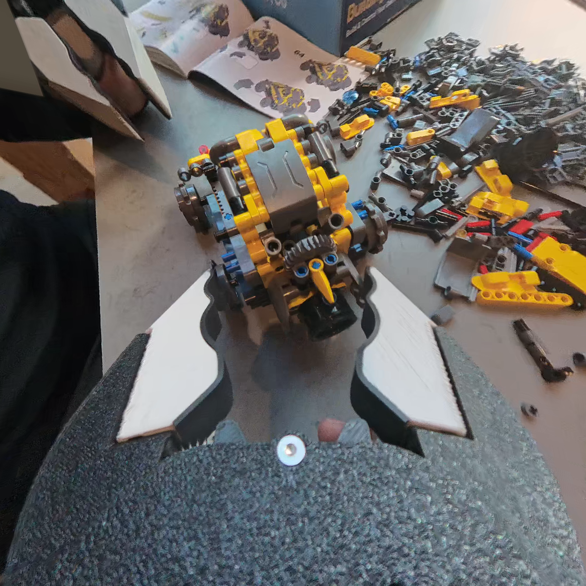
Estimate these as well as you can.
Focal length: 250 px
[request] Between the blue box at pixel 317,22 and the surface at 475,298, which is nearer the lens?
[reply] surface at 475,298
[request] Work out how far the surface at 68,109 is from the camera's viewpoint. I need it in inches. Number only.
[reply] 10.7
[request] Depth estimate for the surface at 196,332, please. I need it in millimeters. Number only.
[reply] 87
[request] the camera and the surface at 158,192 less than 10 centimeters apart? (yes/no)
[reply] No.
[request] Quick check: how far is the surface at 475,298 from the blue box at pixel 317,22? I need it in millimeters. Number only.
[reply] 340
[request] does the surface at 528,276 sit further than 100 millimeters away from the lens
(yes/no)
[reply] Yes.
